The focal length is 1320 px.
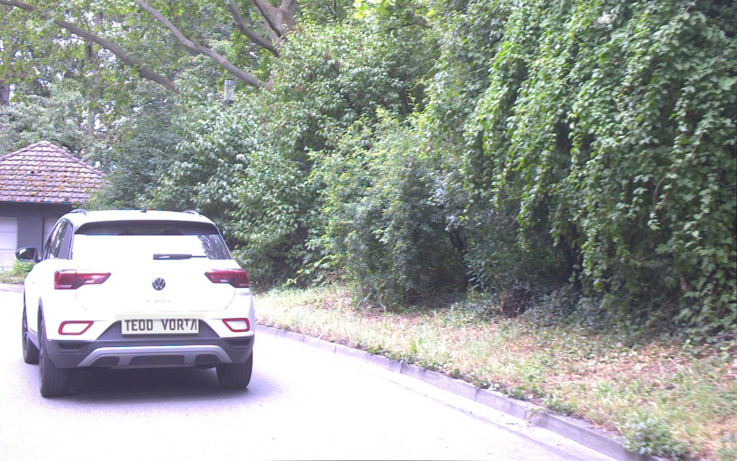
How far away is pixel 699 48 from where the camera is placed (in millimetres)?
10195

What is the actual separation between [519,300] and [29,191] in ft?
88.2

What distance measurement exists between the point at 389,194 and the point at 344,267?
3.26m

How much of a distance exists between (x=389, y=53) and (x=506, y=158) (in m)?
6.88

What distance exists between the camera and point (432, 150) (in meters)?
15.9

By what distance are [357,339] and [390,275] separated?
265 centimetres

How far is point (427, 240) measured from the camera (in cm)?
1583

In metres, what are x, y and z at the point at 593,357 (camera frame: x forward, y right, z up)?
(11.09, 1.92, -1.10)

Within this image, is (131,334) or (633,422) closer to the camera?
(633,422)

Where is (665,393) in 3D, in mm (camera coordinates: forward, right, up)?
(9417, 2145, -1189)

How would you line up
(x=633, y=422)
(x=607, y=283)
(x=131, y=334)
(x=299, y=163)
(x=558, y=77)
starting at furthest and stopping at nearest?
(x=299, y=163)
(x=607, y=283)
(x=558, y=77)
(x=131, y=334)
(x=633, y=422)

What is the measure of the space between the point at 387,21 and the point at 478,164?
18.8 feet

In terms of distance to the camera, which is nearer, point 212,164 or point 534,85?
point 534,85

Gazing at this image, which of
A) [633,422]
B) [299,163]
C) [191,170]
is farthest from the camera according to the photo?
[191,170]

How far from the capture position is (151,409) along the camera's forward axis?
10.4 m

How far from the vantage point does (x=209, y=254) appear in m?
10.4

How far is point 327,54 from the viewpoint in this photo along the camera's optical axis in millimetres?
19749

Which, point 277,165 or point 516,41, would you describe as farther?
point 277,165

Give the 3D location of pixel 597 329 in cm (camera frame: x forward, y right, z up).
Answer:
(1247, 220, -97)

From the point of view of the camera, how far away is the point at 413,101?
19.8m

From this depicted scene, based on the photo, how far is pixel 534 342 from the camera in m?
12.9

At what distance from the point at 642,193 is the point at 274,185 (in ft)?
32.0

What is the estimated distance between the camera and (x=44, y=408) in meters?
10.5
